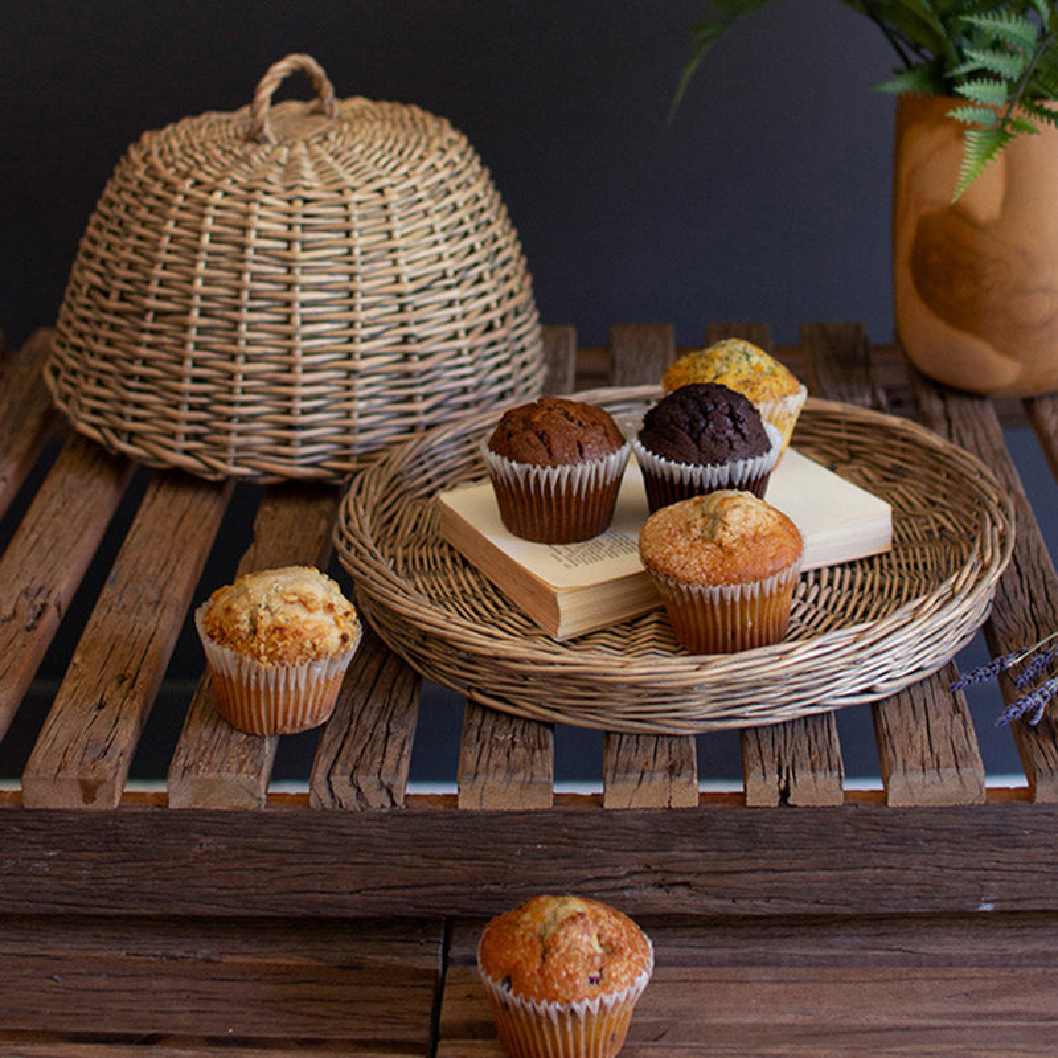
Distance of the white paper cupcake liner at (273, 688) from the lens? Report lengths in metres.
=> Roughly 0.879 m.
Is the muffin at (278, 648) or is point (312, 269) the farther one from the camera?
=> Point (312, 269), I'd say.
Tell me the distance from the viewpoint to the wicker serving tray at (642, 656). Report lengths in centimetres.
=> It's 88.5 cm away.
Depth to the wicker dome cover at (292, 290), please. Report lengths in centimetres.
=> Depth: 105.0 cm.
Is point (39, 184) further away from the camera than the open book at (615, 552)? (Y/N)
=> Y
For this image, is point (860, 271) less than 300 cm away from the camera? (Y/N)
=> Y
